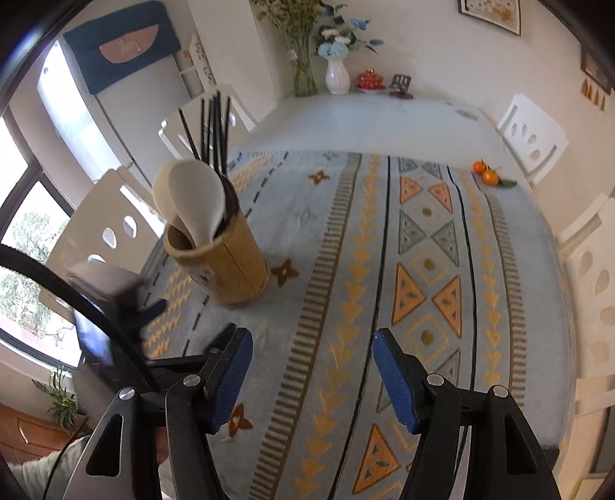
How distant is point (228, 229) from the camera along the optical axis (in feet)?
0.71

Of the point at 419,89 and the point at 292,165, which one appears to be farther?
the point at 419,89

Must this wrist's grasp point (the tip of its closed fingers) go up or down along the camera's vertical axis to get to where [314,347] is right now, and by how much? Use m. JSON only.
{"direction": "down", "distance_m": 0.050}

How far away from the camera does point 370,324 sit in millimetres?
263

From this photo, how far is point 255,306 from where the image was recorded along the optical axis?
0.978ft

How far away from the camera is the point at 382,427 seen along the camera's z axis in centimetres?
19.9

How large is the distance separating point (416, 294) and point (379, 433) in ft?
0.56

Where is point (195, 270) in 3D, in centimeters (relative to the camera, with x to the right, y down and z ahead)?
(-11.5, -0.1, 22.3)

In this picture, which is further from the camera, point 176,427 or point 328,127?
point 328,127

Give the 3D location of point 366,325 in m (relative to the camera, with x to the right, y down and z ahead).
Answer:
(0.066, 0.063, 0.263)

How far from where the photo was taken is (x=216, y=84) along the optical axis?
688 mm

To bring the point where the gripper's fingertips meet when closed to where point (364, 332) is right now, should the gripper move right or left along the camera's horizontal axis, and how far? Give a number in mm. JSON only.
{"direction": "right", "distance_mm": 62}

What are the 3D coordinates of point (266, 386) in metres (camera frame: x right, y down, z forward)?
(-0.047, 0.129, 0.242)

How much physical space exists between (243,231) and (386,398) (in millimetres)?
231

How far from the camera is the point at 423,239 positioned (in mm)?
311

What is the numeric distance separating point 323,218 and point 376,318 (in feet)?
0.57

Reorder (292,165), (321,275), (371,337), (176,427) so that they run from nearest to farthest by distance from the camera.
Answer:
(176,427) → (371,337) → (321,275) → (292,165)

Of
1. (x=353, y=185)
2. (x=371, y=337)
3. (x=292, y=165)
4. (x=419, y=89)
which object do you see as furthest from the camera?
(x=419, y=89)

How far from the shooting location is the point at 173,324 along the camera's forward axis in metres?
0.30

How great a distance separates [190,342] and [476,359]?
363 mm

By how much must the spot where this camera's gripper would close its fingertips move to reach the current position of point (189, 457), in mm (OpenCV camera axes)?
(-33, 13, -87)

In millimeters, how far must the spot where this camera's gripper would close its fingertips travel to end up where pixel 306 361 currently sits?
139

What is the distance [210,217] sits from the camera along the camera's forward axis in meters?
0.20

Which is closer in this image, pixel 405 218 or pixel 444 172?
pixel 405 218

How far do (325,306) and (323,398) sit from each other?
4.29 inches

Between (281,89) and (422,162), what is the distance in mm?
666

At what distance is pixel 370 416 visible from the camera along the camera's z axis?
0.21m
